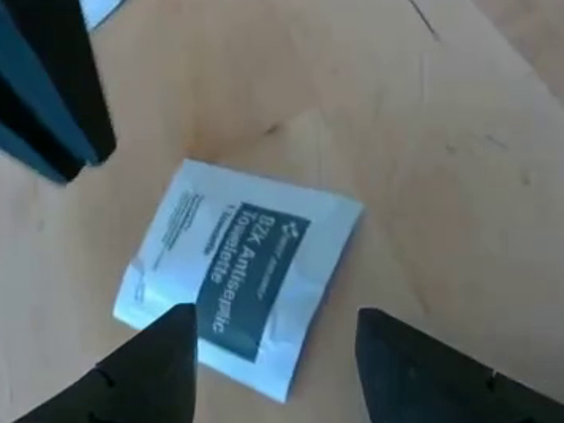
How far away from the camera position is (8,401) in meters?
0.140

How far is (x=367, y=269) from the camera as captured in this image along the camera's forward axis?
4.61 inches

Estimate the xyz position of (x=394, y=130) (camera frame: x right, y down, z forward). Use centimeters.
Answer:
(2.7, -2.0, 12.8)

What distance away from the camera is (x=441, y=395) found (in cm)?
7.3

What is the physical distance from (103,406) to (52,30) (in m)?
0.079

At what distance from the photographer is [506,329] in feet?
0.336

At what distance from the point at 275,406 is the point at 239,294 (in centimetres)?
2.7

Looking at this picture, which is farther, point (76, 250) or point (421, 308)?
point (76, 250)

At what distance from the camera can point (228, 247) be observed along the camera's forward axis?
12.9 cm

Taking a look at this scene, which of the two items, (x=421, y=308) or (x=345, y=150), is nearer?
(x=421, y=308)

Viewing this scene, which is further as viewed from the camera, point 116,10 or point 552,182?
point 116,10

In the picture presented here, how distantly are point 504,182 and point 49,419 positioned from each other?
0.323 ft

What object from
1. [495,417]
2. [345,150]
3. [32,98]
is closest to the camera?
[495,417]

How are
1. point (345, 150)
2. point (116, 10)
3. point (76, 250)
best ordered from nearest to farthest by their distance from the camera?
point (345, 150) → point (76, 250) → point (116, 10)

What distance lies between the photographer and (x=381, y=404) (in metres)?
0.093

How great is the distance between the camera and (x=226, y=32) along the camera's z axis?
0.536 feet

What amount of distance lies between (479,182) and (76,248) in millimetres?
114

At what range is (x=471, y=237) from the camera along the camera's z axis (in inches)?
4.39

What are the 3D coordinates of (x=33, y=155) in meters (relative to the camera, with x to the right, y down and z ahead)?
(-0.057, -0.013, 0.114)

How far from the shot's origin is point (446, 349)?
0.087m

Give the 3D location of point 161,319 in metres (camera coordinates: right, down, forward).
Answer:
(-0.023, 0.021, 0.096)

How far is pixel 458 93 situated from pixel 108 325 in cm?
10.8
